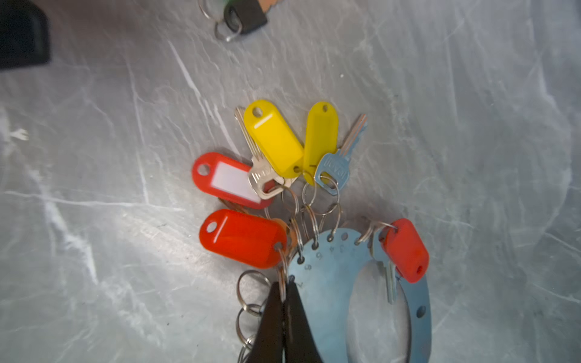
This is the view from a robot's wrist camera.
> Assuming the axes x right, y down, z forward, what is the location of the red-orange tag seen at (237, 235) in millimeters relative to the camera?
(-24, 29, 105)
